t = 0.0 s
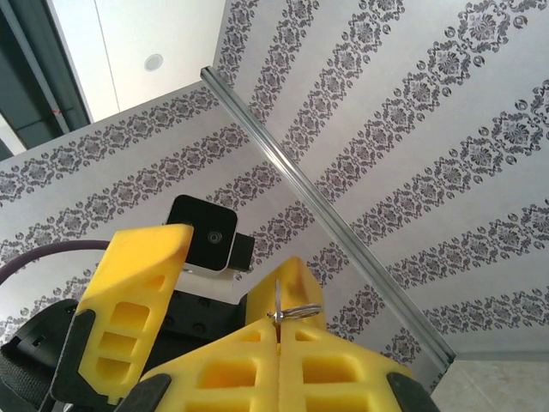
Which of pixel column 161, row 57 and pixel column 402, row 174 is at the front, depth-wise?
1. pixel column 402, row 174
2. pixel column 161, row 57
1
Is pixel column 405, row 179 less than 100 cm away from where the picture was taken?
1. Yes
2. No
1
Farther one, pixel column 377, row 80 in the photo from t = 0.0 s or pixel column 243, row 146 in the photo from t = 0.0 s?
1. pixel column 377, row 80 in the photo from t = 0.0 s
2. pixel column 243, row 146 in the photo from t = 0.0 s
2
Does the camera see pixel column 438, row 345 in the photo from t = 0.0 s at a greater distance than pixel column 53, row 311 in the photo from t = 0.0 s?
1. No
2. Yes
2
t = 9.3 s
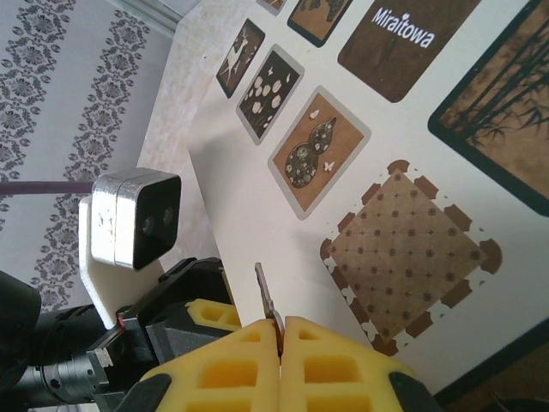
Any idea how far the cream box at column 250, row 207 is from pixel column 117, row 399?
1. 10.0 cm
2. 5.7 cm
1
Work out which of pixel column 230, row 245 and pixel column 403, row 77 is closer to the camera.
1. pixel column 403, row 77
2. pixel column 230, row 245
1
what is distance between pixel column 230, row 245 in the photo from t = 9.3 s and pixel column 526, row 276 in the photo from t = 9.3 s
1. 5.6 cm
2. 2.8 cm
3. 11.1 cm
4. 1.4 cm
3
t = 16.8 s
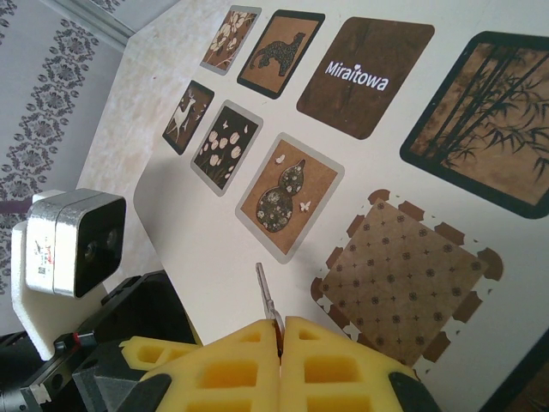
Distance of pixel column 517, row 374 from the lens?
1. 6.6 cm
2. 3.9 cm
1
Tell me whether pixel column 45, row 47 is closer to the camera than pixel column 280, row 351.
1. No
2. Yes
1
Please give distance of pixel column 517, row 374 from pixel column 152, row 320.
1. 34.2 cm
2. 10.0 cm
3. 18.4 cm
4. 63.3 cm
3
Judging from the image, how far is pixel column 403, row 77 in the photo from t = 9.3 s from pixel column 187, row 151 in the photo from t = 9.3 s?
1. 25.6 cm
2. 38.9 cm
2
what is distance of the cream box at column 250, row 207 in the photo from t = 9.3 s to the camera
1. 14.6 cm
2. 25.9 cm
1
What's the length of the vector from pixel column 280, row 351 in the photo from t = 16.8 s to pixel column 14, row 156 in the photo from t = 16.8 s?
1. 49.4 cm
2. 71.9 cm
2
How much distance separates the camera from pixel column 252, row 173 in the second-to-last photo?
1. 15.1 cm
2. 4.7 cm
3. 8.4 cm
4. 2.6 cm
1
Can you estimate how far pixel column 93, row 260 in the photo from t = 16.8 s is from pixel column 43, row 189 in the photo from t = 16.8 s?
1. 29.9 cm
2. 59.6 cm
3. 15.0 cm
2
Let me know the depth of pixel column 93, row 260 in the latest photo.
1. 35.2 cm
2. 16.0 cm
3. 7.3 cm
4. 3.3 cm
2
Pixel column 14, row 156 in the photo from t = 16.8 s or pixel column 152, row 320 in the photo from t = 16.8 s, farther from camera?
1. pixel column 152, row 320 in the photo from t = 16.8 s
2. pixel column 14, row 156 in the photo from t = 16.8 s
2
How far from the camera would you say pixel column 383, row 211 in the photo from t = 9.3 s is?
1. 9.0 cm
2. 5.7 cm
1
